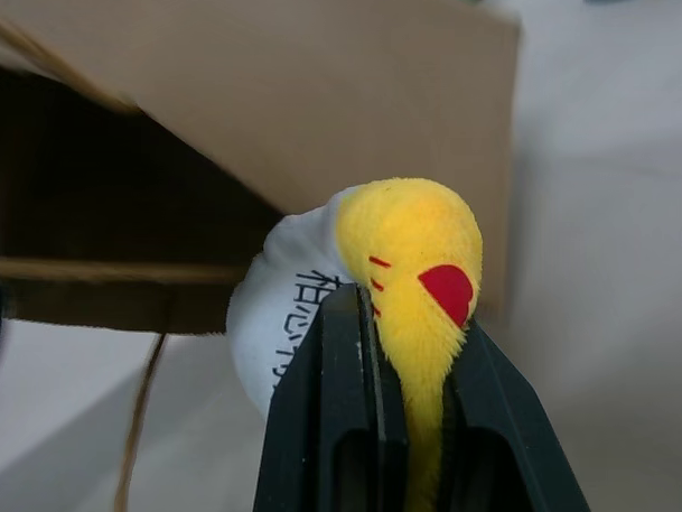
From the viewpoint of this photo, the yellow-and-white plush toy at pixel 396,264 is seven centimetres away.
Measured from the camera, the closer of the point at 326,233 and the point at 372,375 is the point at 372,375.
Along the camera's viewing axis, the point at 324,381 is six centimetres out.
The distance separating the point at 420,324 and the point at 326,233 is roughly four centimetres.
